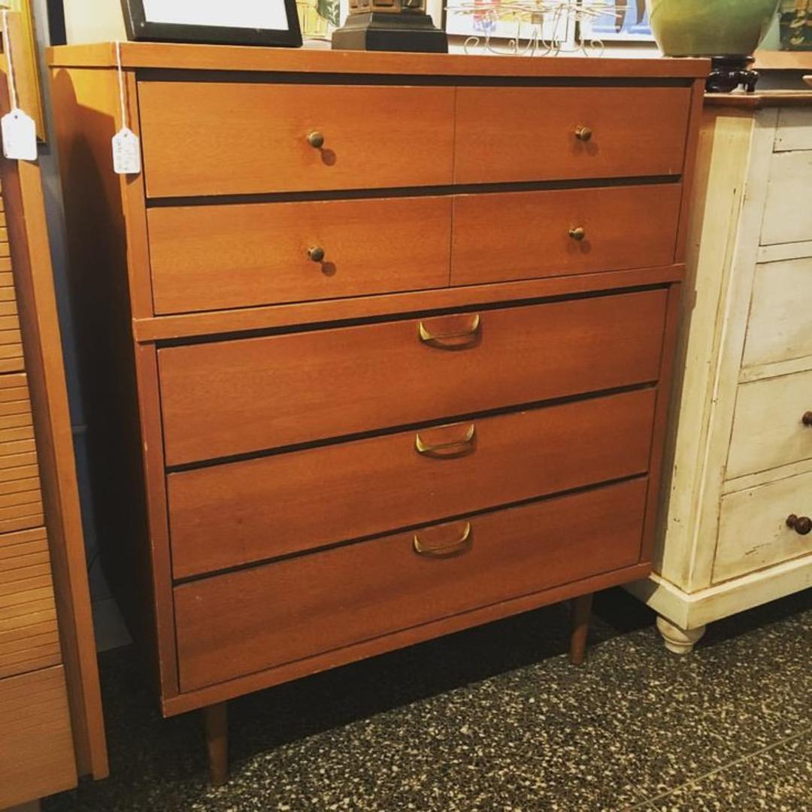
Give an estimate of the overall length of the drawer at pixel column 401, row 371. A rough figure will do.
0.8 metres
From where this photo was taken, how far away is the drawer at pixel column 401, row 371? A rough figure will do.
2.1 metres
Let me know the depth of the black vase base at pixel column 391, row 33. A rough figure will do.
2.1 metres
